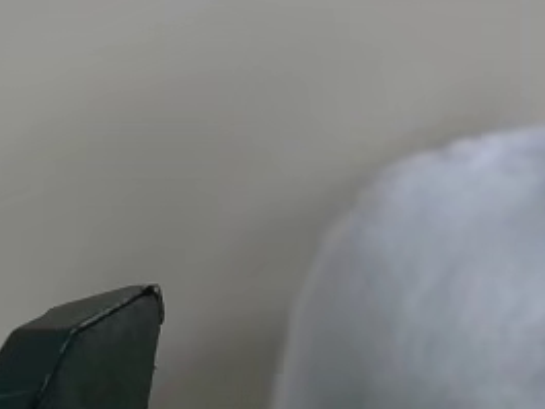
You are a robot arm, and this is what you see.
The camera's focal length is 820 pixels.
estimated depth of the spot at (x=369, y=333) (centimetres): 8.4
estimated depth of the spot at (x=385, y=274) (centimetres): 8.4
estimated depth of the spot at (x=110, y=366) (centimetres): 8.7
estimated depth of the spot at (x=511, y=294) (centimetres): 8.0
estimated depth of the spot at (x=463, y=276) (centimetres): 8.2
